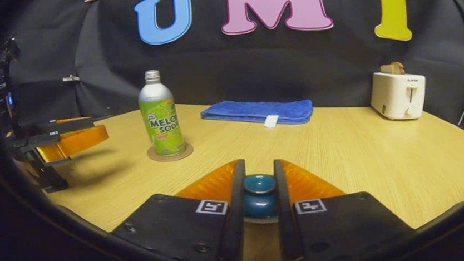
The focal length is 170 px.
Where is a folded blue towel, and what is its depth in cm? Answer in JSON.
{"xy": [257, 111], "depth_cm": 53.4}
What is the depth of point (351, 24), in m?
0.427
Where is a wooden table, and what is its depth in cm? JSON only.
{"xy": [374, 159], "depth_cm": 22.3}
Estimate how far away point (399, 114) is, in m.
0.346
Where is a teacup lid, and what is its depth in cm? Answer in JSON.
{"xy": [260, 197], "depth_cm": 9.7}
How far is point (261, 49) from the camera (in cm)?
53.6
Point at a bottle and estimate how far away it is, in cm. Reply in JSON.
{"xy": [161, 120], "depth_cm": 24.9}
